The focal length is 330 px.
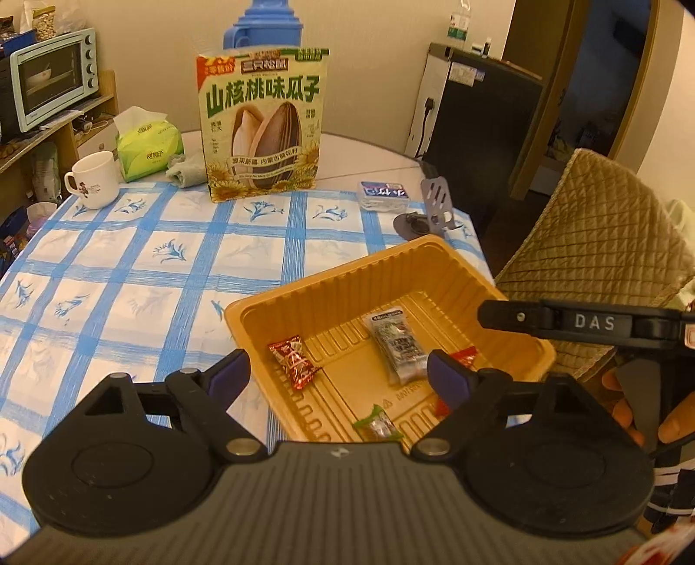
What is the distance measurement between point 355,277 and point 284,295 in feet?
0.266

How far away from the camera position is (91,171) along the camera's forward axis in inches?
16.24

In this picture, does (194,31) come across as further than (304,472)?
Yes

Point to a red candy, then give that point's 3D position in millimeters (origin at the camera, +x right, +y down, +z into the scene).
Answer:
(294,361), at (-43, 85, 306)

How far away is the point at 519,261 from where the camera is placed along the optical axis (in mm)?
829

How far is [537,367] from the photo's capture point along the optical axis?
27.5cm

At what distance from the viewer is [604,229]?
0.552m

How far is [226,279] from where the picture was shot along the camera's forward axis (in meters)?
0.393

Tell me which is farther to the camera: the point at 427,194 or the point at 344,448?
the point at 427,194

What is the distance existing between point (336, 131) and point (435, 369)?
116.2 centimetres

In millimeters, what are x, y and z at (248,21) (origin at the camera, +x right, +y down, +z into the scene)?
(-154, -430, 411)

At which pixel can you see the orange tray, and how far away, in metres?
(330, 278), 0.327 metres

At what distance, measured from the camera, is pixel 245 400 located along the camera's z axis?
28.5 cm

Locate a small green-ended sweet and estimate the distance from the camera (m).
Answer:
(377, 424), 0.270 m

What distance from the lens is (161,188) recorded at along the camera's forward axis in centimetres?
52.8

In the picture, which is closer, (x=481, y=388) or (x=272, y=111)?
(x=481, y=388)

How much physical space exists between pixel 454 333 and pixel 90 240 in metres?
0.558

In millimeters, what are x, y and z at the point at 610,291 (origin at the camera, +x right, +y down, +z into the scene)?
(599, 37, 527)

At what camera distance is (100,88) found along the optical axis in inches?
35.90

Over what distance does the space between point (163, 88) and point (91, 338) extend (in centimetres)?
114.9
